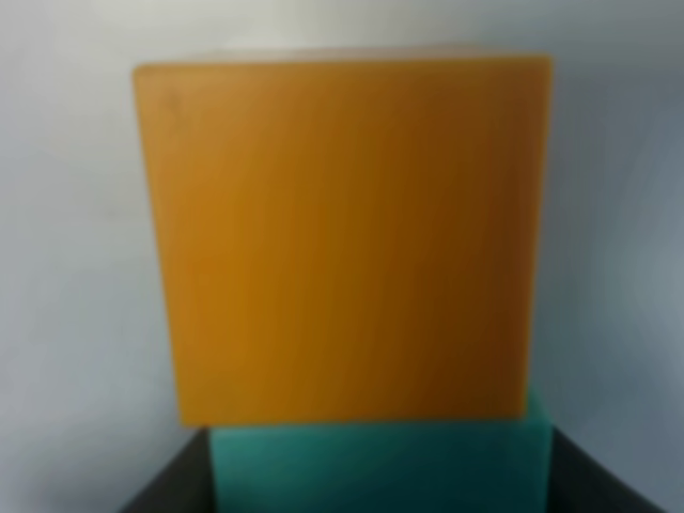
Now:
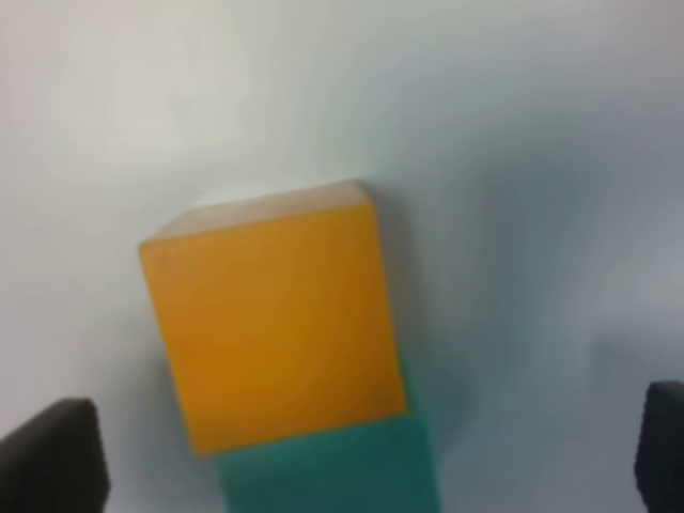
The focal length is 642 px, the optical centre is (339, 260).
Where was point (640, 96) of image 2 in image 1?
out of view
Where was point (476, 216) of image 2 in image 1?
[626, 137]
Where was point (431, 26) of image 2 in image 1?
out of view
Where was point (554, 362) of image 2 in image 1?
[675, 349]
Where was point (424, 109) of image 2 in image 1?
out of view
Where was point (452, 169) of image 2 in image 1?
[611, 62]
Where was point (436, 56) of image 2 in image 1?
out of view
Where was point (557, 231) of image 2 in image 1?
out of view
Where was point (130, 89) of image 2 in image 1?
out of view
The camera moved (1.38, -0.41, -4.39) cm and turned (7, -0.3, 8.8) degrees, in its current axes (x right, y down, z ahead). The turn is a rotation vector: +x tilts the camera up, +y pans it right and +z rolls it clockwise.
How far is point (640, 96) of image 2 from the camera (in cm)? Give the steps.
In image 1: out of view, so can't triangulate
Depth ≈ 15.6 cm
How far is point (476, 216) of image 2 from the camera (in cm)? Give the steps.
In image 1: (626, 137)
Lens distortion: small
Without the rotation = (626, 137) rotated by (-7, 0.3, -8.8) degrees = (608, 175)
Disparity in x = 608 - 476 = 132 px
Pixels from centre = 608 - 339 = 269 px
Depth = (focal length × move right - pixels from centre × move ahead) / disparity = (642 × 1.38 - 269 × (-4.39)) / 132 = (885.96 - (-1180.91)) / 132 = 2066.87 / 132 = 15.7 cm
